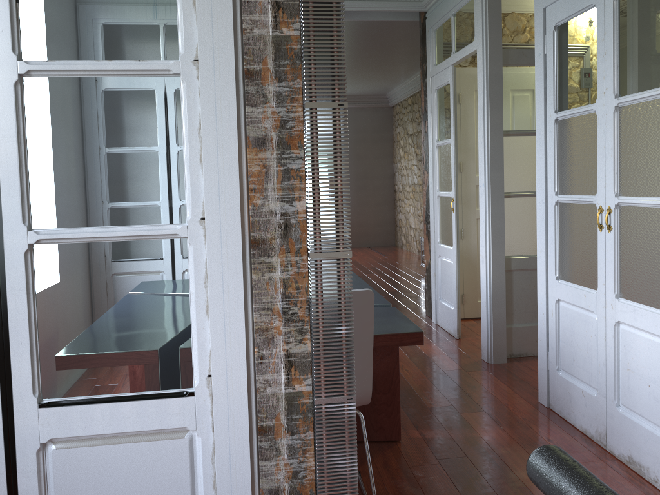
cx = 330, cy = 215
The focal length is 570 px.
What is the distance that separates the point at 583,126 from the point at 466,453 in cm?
166

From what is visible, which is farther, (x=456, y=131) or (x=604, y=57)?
(x=456, y=131)

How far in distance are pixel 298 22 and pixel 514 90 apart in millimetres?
2863

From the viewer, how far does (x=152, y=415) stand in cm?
153

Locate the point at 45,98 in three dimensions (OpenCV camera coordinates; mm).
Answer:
(-732, -302, 1468)

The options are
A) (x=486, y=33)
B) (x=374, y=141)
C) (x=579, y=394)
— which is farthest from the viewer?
(x=374, y=141)

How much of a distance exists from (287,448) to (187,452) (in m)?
0.27

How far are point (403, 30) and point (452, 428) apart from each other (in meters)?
4.80

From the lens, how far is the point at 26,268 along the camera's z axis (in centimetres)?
147

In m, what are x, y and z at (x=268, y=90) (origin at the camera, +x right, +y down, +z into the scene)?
(-0.16, -0.33, 1.51)

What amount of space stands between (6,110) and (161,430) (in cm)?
93

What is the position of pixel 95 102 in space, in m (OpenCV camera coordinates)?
(-0.61, -0.30, 1.49)

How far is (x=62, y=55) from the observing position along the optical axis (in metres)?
1.47

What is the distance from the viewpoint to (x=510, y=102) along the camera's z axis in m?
3.99

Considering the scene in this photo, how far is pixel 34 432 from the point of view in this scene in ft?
4.89

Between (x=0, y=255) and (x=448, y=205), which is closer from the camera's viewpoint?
(x=0, y=255)

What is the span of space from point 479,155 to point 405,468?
2.22 metres

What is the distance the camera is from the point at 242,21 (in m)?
1.49

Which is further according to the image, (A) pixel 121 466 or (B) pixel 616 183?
(B) pixel 616 183

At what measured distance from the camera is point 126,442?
1536mm

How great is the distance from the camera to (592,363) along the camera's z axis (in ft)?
9.05

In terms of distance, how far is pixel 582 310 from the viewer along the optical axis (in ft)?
9.31

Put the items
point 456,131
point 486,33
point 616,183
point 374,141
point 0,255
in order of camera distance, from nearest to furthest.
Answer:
point 0,255, point 616,183, point 486,33, point 456,131, point 374,141
